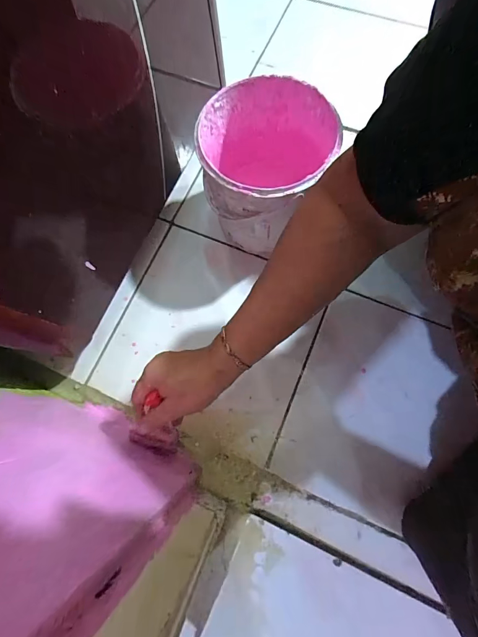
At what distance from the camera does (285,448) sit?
0.507 metres

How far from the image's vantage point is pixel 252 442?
511mm

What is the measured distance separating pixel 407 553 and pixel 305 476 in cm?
15.1

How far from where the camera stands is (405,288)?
52.9 centimetres

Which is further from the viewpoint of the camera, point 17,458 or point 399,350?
point 399,350

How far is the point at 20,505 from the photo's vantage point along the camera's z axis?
22.6 centimetres

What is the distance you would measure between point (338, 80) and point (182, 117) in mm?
519

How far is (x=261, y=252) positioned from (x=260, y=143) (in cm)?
16.7

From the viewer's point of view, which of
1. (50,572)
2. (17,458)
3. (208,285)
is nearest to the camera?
(50,572)

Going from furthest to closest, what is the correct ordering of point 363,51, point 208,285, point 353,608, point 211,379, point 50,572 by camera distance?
point 363,51 > point 208,285 > point 353,608 > point 211,379 > point 50,572

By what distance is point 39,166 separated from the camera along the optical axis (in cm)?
50.5

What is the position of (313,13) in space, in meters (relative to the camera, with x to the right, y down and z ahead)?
(0.170, -0.691, 0.715)

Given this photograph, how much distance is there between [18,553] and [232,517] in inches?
13.21

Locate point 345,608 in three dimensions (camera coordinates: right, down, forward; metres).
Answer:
(0.132, 0.347, 0.449)

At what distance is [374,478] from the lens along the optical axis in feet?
1.604

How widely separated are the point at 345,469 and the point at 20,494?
39.7cm

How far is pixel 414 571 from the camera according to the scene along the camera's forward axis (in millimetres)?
453

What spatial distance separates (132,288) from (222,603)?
43.1 centimetres

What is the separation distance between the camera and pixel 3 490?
9.15 inches

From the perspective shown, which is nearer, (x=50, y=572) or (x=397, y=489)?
(x=50, y=572)

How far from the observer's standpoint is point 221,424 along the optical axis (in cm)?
51.9

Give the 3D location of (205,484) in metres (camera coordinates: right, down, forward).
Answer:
(-0.042, 0.220, 0.497)

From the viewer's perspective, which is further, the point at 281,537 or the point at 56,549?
the point at 281,537
